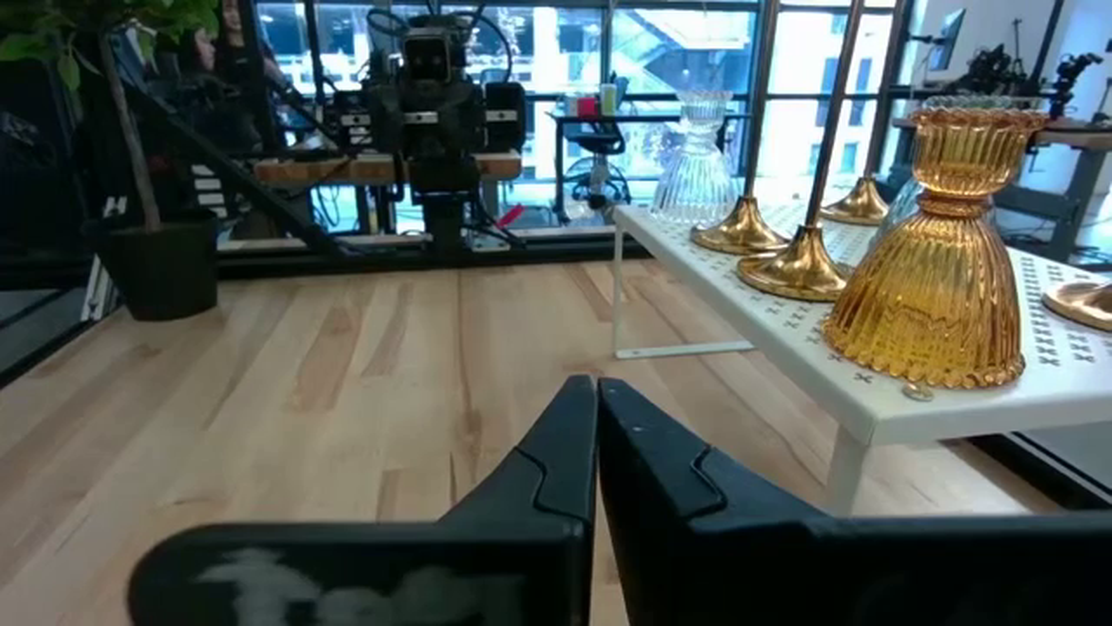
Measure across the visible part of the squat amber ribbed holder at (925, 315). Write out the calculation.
Actual span: about 9.6 cm
Opposite edges: (921, 381), (945, 100)
Span in the image = sqrt((945 - 921)^2 + (381 - 100)^2) = 282 px
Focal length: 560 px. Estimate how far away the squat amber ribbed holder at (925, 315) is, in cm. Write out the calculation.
Distance from the camera = focal length * actual span / span in the image = 560 * 9.6 / 282 = 19.1 cm
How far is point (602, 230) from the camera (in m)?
0.86
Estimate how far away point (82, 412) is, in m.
0.43
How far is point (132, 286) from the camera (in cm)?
57.0
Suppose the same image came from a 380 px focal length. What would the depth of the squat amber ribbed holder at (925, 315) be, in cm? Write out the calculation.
Distance from the camera = focal length * actual span / span in the image = 380 * 9.6 / 282 = 12.9 cm
